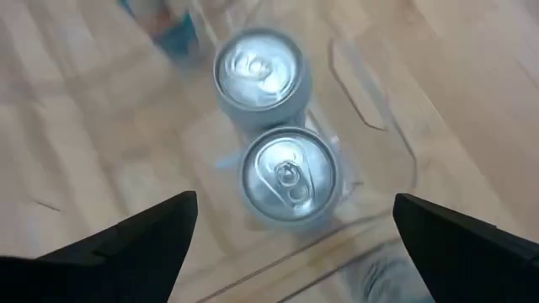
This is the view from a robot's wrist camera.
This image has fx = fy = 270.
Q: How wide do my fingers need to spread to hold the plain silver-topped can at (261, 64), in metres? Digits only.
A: 0.057
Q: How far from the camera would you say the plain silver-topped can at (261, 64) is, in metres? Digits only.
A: 0.162
